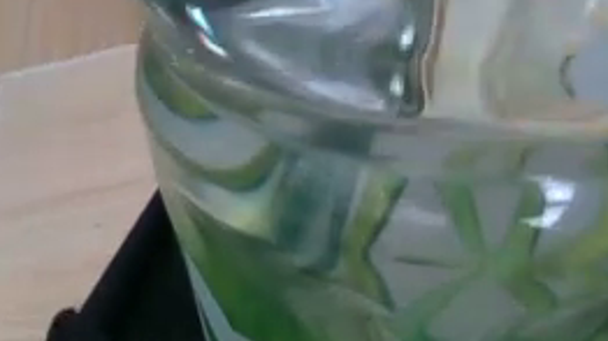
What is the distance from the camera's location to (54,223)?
0.420 m

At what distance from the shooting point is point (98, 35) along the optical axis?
1.195 metres

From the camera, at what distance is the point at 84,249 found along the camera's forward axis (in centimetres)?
40.4

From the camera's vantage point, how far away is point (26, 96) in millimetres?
476

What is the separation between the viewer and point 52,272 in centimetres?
40.5

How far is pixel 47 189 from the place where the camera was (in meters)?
0.433

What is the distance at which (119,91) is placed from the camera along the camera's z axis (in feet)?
1.475

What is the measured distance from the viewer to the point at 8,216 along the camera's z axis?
43.4 cm

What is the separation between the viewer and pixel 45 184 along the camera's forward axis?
436mm
